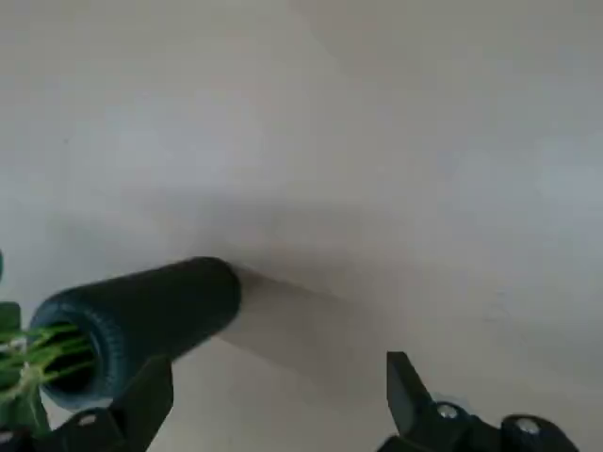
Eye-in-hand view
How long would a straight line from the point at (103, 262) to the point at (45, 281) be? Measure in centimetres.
11.1 cm.
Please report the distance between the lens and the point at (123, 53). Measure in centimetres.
45.7 cm.
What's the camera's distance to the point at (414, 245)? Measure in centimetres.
37.2 cm.
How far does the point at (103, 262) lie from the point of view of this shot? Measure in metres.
0.488 m.
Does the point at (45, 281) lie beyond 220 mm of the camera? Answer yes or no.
Yes.
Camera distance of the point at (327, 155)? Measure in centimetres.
39.1 cm.
